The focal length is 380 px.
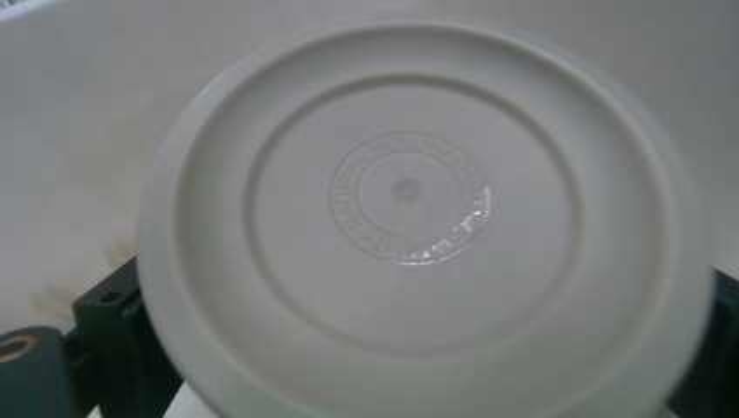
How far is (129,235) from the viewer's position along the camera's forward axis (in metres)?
0.13

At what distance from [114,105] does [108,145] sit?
0.51 inches

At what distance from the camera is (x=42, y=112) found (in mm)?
96

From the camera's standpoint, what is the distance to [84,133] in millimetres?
105

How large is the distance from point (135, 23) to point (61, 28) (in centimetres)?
1.6

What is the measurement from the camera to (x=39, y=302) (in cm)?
12.5

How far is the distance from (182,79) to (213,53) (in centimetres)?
1.2

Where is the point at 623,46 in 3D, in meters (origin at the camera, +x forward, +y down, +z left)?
(0.164, -0.071, -0.112)

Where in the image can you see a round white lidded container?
[410,216]

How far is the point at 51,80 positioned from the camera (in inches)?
3.68

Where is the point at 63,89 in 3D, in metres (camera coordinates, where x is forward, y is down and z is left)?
(0.096, -0.030, 0.078)

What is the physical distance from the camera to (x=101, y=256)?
130mm

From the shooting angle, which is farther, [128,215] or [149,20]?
[128,215]

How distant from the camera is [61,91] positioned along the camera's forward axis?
9.6 cm

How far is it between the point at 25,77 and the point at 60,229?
0.05 m

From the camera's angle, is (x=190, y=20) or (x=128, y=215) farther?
(x=128, y=215)

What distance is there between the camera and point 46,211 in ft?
0.36

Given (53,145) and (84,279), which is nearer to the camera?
(53,145)
